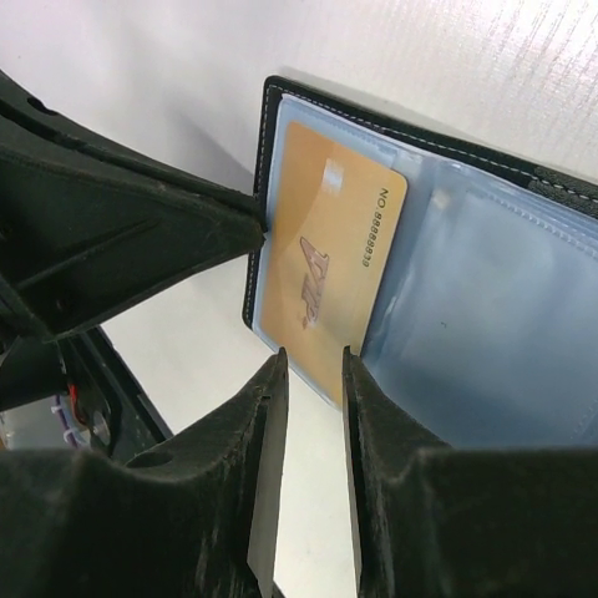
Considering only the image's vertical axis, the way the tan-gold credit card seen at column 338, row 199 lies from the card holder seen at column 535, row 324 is up.
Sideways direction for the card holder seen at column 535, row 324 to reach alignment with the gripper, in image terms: left.
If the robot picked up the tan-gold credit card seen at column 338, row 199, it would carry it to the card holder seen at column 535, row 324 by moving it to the right in the frame.
